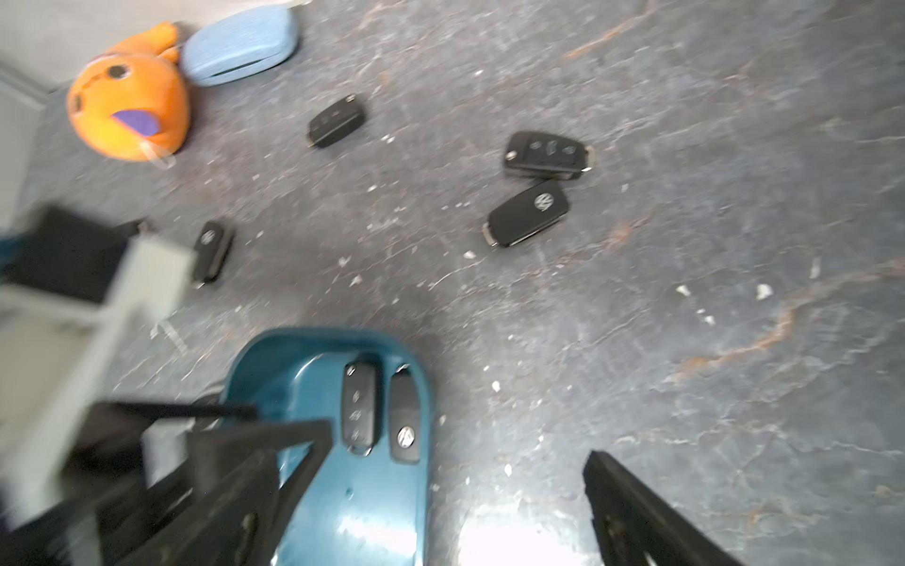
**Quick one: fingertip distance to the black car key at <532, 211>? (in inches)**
The straight-line distance between the gripper tips and the black car key at <532, 211> is 8.3 inches.

